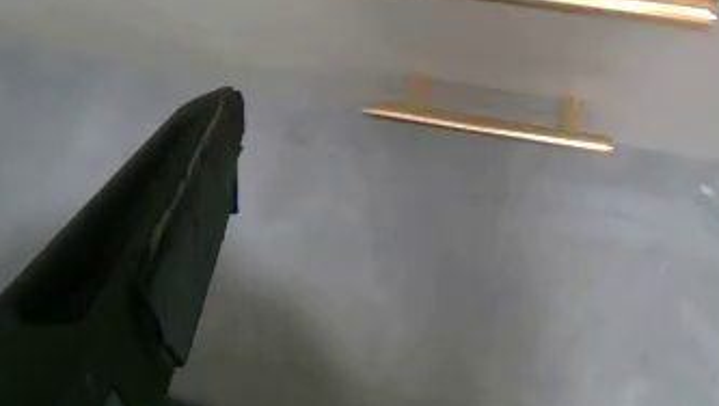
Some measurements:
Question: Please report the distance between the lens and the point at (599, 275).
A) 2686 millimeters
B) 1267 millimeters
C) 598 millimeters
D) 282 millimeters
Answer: C

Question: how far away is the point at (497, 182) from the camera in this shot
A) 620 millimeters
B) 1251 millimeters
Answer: A

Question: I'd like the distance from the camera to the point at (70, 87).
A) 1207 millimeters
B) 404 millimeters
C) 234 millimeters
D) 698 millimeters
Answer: D

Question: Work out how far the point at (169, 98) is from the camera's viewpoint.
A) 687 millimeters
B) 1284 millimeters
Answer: A

